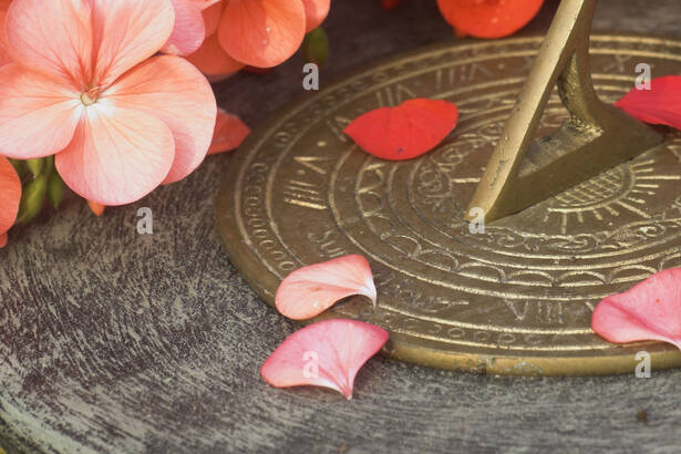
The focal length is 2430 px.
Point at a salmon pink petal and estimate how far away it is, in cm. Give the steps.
Pixel: (324, 356)
Edges: (260, 373), (388, 336)
Apparent size = sqrt((388 - 260)**2 + (373 - 336)**2) = 133 px
Physical size ~ 3.0 cm
Depth = focal length * physical size / apparent size = 2430 * 3.0 / 133 = 54.8 cm
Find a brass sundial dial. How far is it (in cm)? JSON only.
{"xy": [568, 192], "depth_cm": 61.1}
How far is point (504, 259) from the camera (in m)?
0.584
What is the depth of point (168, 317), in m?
0.575
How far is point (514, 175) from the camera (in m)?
0.594
